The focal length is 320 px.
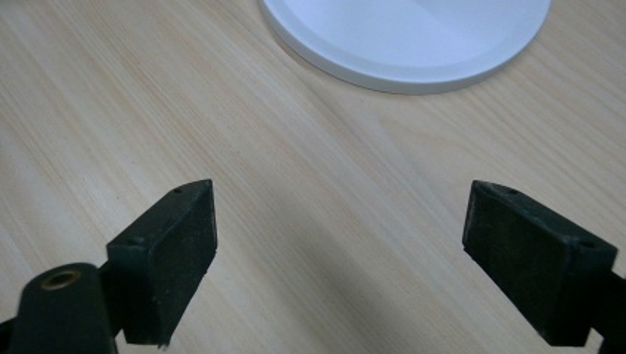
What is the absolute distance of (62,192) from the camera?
174mm

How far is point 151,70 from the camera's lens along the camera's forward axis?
0.199 m

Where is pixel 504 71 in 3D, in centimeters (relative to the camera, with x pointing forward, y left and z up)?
(21.0, -12.6, 6.9)

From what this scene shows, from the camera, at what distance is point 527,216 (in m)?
0.076

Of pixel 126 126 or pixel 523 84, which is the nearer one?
pixel 126 126

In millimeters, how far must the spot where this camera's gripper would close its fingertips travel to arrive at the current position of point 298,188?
70

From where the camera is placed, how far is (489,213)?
8.9cm

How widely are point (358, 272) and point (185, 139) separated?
0.123 meters

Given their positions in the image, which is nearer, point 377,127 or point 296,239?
point 296,239

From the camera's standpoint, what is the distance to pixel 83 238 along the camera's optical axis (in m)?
0.167

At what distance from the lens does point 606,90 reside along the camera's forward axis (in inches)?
8.26

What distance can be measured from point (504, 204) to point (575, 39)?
217mm

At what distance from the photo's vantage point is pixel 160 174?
0.589ft

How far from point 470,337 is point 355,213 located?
0.279 ft

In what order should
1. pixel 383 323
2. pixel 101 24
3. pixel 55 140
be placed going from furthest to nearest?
pixel 101 24 → pixel 55 140 → pixel 383 323

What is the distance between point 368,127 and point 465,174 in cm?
6.3

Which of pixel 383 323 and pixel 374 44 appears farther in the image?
pixel 374 44

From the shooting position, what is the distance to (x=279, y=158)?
186 mm

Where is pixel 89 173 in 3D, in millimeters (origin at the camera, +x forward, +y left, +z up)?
(178, 125, 2)

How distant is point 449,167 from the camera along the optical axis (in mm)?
189

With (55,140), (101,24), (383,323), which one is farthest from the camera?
(101,24)

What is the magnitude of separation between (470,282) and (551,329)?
0.106m

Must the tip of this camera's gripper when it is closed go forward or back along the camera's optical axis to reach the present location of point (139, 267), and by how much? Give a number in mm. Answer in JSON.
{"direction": "back", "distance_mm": 50}

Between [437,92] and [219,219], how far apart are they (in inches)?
6.00

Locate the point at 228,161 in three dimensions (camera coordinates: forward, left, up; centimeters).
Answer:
(18.4, 4.8, 0.9)

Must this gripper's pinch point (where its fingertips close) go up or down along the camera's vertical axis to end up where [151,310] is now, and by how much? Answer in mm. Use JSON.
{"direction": "down", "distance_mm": 21}

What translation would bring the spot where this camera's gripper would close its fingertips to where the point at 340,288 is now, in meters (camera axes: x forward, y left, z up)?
(0.053, -0.006, -0.051)
